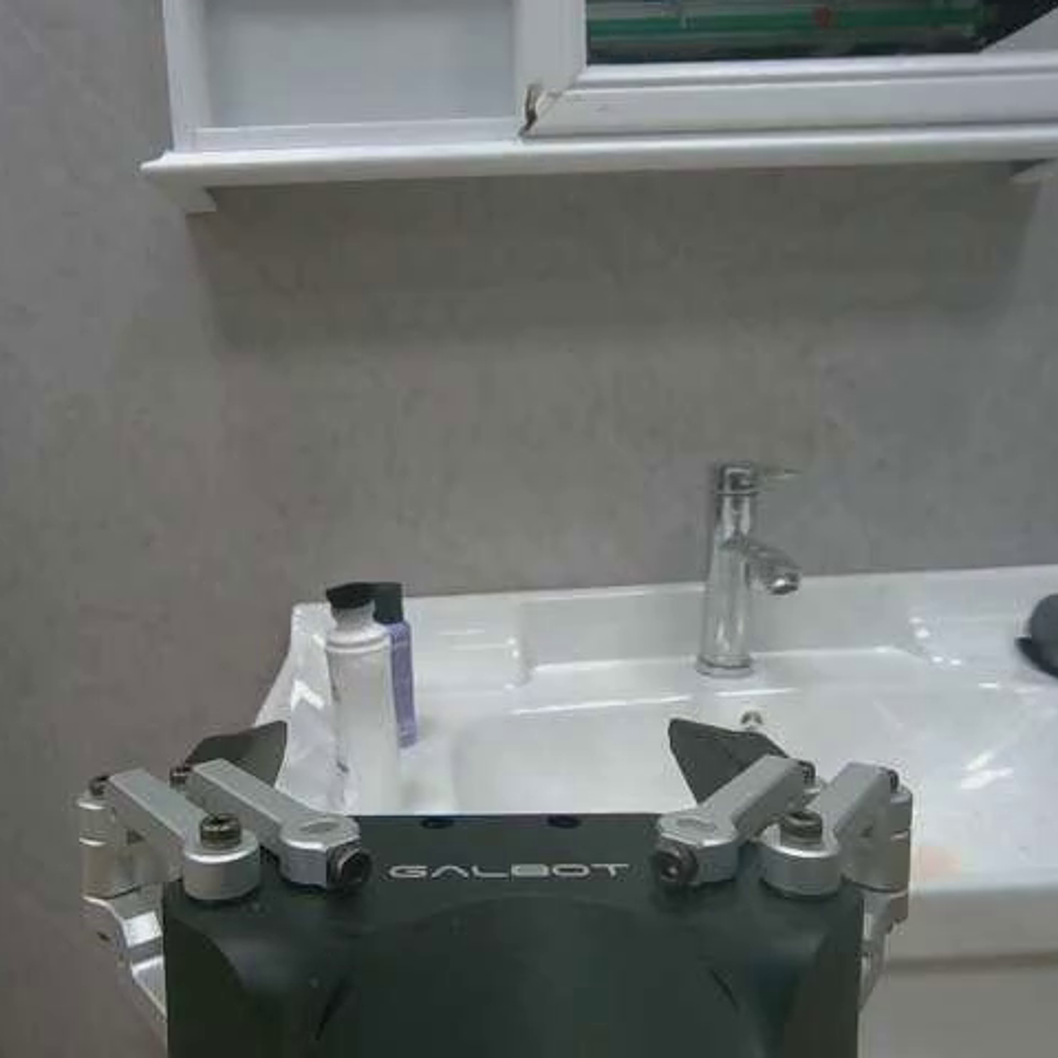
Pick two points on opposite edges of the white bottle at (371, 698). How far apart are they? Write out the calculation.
Actual size ≈ 3.7 cm
Opposite edges: (333, 702), (394, 696)
Size in pixels = √((394 − 333)² + (702 − 696)²) = 61 px
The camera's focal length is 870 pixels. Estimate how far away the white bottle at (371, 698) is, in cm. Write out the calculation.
Distance = focal length × actual size / size in pixels = 870 × 3.7 / 61 = 52.8 cm
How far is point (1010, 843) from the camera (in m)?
0.61
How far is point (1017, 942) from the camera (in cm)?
37.8
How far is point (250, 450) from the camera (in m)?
0.81
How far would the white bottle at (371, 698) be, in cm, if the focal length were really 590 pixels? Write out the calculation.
Distance = focal length × actual size / size in pixels = 590 × 3.7 / 61 = 35.8 cm
